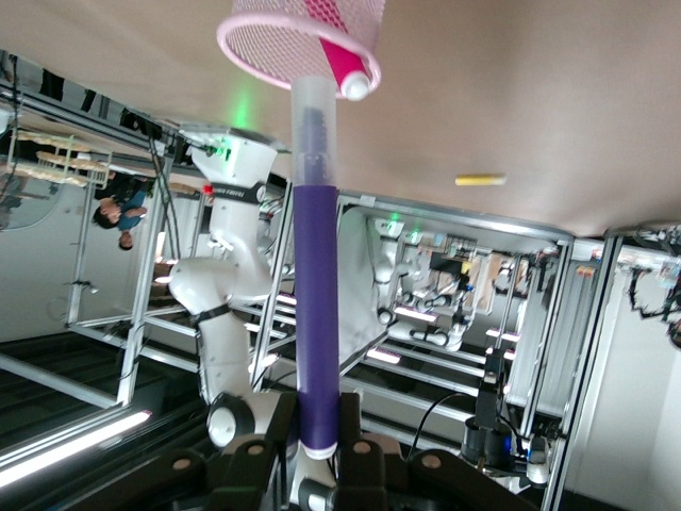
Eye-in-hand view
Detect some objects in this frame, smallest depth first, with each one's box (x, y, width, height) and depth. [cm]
1. pink marker: [305, 0, 65, 101]; 19.3 cm
2. yellow marker: [455, 174, 51, 12]; 86.5 cm

